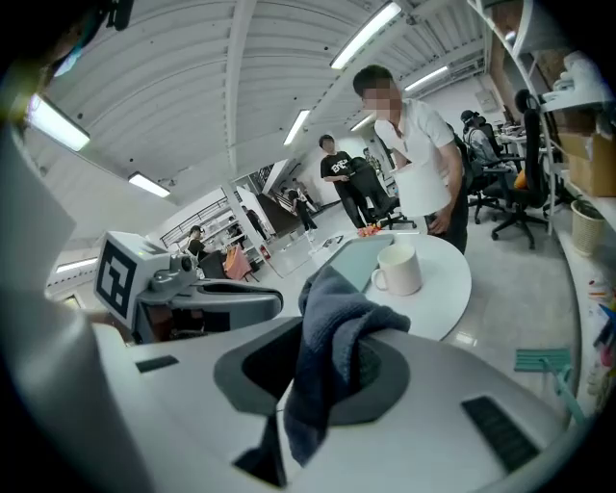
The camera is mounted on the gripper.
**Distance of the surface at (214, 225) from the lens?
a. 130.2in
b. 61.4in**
a

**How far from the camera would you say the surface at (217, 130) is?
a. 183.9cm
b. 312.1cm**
a

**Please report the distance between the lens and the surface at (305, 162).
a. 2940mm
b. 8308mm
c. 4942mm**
c

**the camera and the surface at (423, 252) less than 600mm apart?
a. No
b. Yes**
b

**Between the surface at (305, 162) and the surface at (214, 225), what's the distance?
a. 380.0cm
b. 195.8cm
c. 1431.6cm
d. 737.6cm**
a

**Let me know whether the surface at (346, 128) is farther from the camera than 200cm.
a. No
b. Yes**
b

